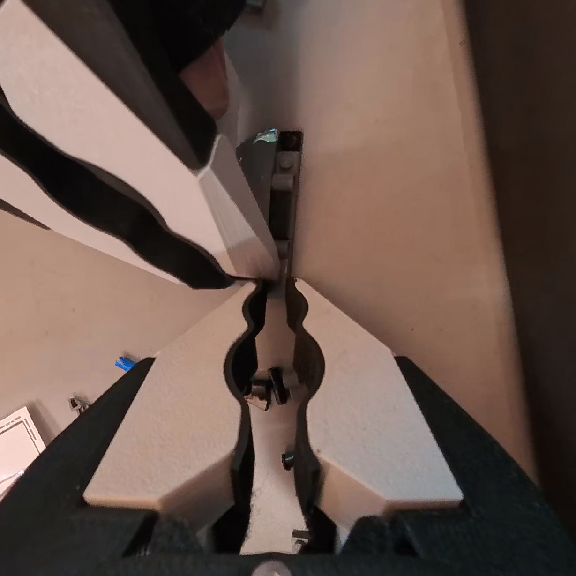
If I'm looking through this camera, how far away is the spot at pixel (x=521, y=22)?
4.8 inches
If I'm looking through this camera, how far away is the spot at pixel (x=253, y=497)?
6.7 inches
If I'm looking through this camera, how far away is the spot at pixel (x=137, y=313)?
6.9 inches
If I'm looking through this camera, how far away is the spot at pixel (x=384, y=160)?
5.9 inches
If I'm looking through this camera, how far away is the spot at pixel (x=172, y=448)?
2.7 inches
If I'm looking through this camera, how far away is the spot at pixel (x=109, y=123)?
3.1 inches
